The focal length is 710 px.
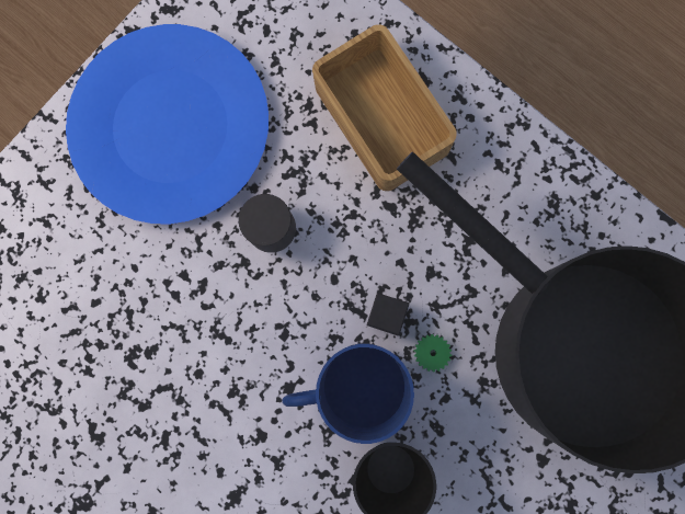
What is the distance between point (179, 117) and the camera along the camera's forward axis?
0.788 m

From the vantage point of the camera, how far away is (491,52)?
5.154 feet

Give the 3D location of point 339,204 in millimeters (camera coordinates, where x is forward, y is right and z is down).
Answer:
(776, -4, -58)

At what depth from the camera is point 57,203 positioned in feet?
2.573

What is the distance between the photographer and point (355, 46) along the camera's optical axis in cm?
74.8

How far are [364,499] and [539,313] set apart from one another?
26.4 centimetres

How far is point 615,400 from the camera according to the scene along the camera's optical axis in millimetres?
740

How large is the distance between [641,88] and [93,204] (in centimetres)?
124.2

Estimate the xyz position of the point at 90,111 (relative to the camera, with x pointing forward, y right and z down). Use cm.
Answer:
(78.3, -28.2, -16.3)

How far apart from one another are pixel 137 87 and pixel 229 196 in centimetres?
17.1

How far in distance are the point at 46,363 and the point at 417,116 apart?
0.488m

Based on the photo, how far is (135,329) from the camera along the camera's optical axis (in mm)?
766

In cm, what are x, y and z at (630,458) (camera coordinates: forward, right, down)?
(67.2, 26.9, 18.9)

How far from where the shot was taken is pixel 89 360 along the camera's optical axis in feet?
2.504

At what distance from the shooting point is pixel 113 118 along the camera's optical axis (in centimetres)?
78.9

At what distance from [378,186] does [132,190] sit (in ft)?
0.891

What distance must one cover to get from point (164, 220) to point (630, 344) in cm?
50.9

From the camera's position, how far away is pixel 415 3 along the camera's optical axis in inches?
62.54
